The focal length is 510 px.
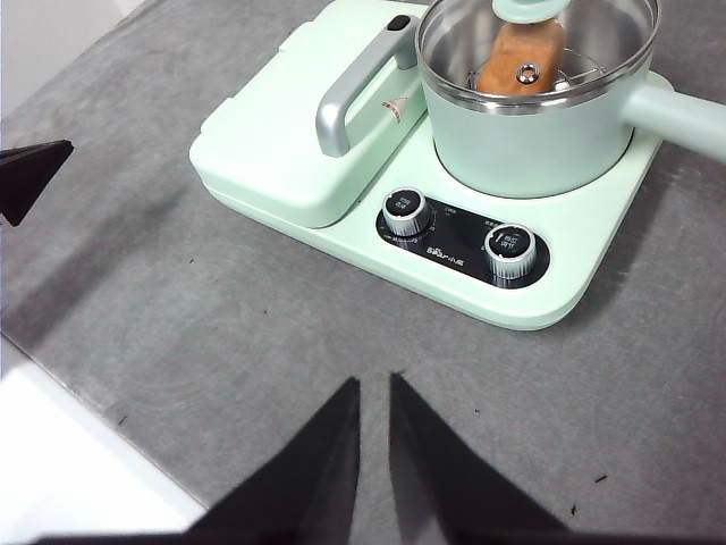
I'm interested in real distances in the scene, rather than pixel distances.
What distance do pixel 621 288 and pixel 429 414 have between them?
1.091 ft

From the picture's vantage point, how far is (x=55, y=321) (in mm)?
502

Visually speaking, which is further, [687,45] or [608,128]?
[687,45]

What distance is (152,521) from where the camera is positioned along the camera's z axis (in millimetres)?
371

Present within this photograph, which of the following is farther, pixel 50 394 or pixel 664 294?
pixel 50 394

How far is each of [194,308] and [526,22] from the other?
354mm

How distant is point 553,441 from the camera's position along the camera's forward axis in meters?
0.337

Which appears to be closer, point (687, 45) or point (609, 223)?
point (609, 223)

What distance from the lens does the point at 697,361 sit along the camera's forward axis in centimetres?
34.3

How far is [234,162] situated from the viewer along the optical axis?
435mm

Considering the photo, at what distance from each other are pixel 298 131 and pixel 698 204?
1.076 feet

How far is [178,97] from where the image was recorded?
2.202 ft

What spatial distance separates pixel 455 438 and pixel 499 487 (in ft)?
0.054

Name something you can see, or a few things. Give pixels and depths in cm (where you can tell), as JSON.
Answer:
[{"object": "potato", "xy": [520, 58], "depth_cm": 34.7}, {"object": "glass lid", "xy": [596, 30]}, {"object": "steamer", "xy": [533, 143], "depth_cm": 33.6}]

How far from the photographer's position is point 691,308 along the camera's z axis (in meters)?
0.363

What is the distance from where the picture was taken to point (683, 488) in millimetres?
305

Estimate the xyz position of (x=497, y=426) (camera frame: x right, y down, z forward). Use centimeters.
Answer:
(8.5, 10.6, 35.0)

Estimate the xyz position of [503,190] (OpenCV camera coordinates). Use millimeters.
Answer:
(97, -60, 379)
